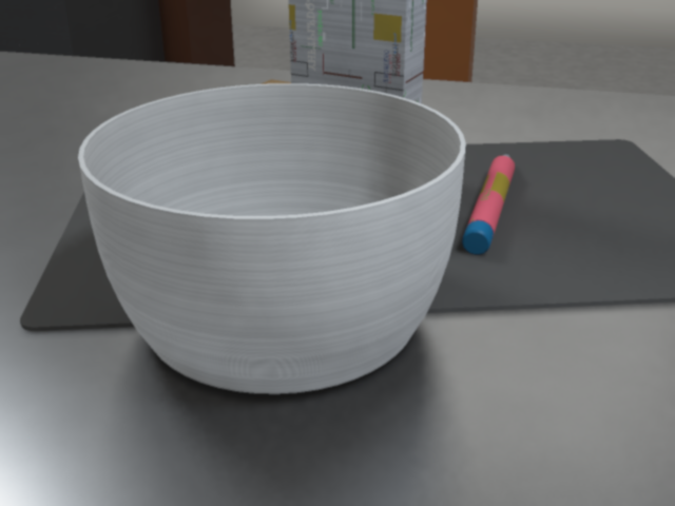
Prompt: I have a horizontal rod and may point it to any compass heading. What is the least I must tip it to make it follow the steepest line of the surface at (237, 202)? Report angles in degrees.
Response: 73

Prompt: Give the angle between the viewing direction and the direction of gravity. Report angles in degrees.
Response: 62

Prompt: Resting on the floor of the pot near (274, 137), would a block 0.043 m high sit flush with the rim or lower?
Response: yes

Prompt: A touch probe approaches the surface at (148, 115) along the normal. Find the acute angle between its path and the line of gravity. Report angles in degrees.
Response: 90

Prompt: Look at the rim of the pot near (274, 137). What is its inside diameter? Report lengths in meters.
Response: 0.154

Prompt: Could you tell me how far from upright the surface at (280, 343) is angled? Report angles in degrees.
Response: 14

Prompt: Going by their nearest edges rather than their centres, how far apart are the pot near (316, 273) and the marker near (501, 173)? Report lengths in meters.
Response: 0.037

